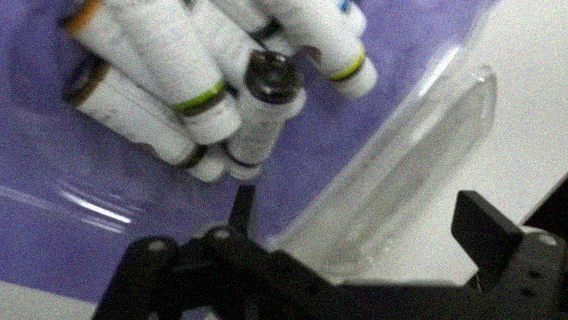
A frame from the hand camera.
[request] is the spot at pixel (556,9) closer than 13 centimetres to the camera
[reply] No
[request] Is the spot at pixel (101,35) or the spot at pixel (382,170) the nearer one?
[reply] spot at pixel (101,35)
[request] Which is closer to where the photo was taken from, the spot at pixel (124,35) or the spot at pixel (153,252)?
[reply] spot at pixel (153,252)
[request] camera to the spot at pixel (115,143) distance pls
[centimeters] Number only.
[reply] 18.8
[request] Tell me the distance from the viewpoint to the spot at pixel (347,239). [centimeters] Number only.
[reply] 32.3
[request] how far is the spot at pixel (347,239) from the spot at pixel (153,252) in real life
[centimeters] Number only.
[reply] 24.2
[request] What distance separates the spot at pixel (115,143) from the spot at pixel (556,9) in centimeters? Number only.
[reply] 33.8
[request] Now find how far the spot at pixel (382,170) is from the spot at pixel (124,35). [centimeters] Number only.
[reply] 21.5
